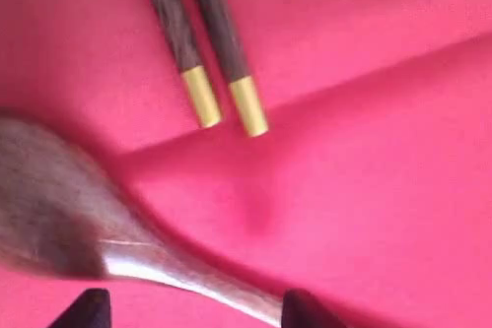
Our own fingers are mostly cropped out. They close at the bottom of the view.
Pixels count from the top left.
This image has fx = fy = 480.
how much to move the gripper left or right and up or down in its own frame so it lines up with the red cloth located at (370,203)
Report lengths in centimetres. Move 5.0 cm right and 2.1 cm up.
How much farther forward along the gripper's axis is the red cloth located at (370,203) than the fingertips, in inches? 1.1 in along the approach axis.
